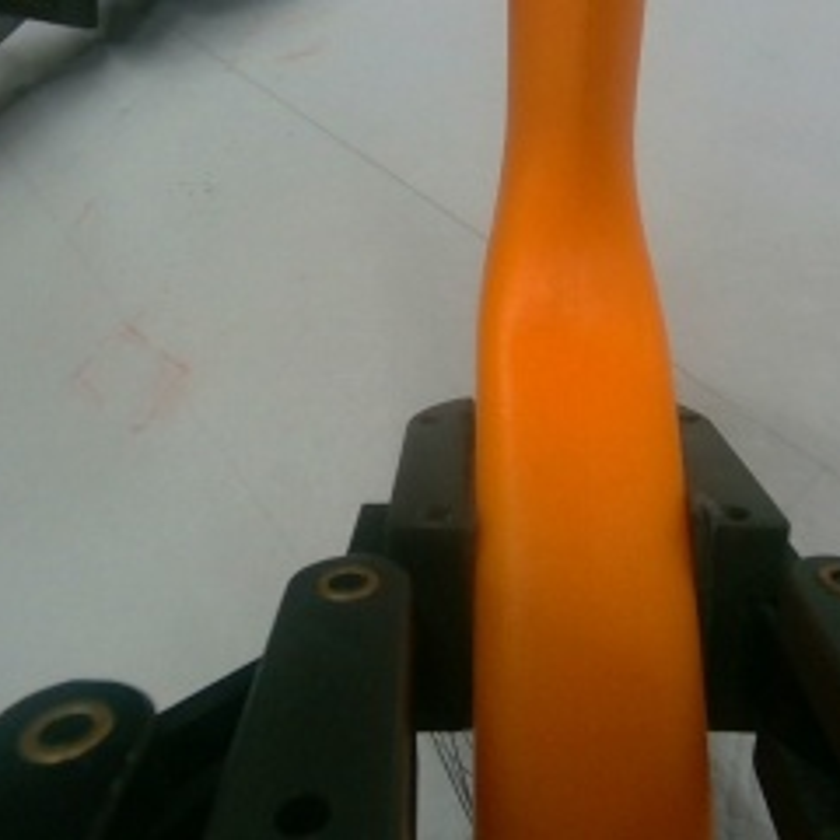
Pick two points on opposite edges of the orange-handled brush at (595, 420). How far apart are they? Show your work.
Actual span ≈ 2.3 cm
Edge pixels: (477, 420), (677, 420)
Span in pixels = 677 − 477 = 200 px
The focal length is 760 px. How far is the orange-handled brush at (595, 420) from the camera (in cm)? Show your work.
Distance from the camera = focal length × actual span / span in pixels = 760 × 2.3 / 200 = 8.7 cm
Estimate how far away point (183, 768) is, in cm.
6.2
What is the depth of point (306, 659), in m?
0.061
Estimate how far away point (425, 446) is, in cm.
9.5
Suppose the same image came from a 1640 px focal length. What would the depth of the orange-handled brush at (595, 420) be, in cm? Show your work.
Distance from the camera = focal length × actual span / span in pixels = 1640 × 2.3 / 200 = 18.9 cm
